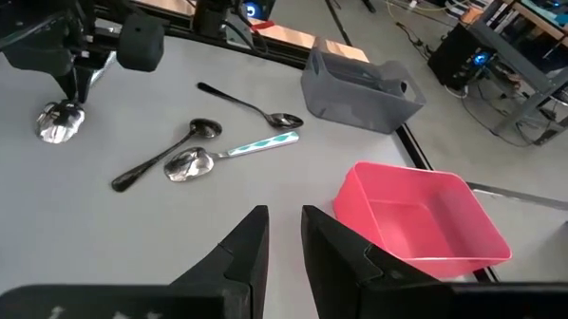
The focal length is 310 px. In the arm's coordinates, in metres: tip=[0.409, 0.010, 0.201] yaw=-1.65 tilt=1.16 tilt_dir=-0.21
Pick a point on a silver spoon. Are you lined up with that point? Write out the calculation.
Silver spoon: pixel (191, 164)
Where the gripper would land if lowered vertically: below the picture
Error right in the picture ≈ -0.043 m
Error up in the picture ≈ 0.198 m
Picture right, in the arm's axes = (cos(yaw), sin(yaw)) = (cos(-1.65), sin(-1.65)) = (-0.079, -0.997)
Picture up, in the arm's axes = (-sin(yaw), cos(yaw)) = (0.997, -0.079)
Move = error right × picture right + error up × picture up = -0.043 × (-0.079, -0.997) + 0.198 × (0.997, -0.079) = (0.201, 0.027) m
Target = tip + move = (0.409, 0.010) + (0.201, 0.027) = (0.610, 0.037) m
Length of the move = √(0.201² + 0.027²) = 0.203 m
Lined up (within 0.02 m)? 0.203 ≥ 0.02, so no
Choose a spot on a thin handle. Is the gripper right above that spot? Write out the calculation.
Thin handle: pixel (125, 179)
Where the gripper would land if lowered vertically: below the picture
Error right in the picture ≈ -0.106 m
Error up in the picture ≈ 0.158 m
Picture right, in the arm's axes = (cos(yaw), sin(yaw)) = (cos(-1.65), sin(-1.65)) = (-0.079, -0.997)
Picture up, in the arm's axes = (-sin(yaw), cos(yaw)) = (0.997, -0.079)
Move = error right × picture right + error up × picture up = -0.106 × (-0.079, -0.997) + 0.158 × (0.997, -0.079) = (0.166, 0.093) m
Target = tip + move = (0.409, 0.010) + (0.166, 0.093) = (0.575, 0.103) m
Length of the move = √(0.166² + 0.093²) = 0.190 m
Lined up (within 0.02 m)? 0.190 ≥ 0.02, so no
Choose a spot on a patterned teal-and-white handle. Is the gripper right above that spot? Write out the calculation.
Patterned teal-and-white handle: pixel (288, 138)
Where the gripper would land if lowered vertically: below the picture
Error right in the picture ≈ 0.085 m
Error up in the picture ≈ 0.290 m
Picture right, in the arm's axes = (cos(yaw), sin(yaw)) = (cos(-1.65), sin(-1.65)) = (-0.079, -0.997)
Picture up, in the arm's axes = (-sin(yaw), cos(yaw)) = (0.997, -0.079)
Move = error right × picture right + error up × picture up = 0.085 × (-0.079, -0.997) + 0.290 × (0.997, -0.079) = (0.282, -0.108) m
Target = tip + move = (0.409, 0.010) + (0.282, -0.108) = (0.691, -0.098) m
Length of the move = √(0.282² + (-0.108)²) = 0.302 m
Lined up (within 0.02 m)? 0.302 ≥ 0.02, so no
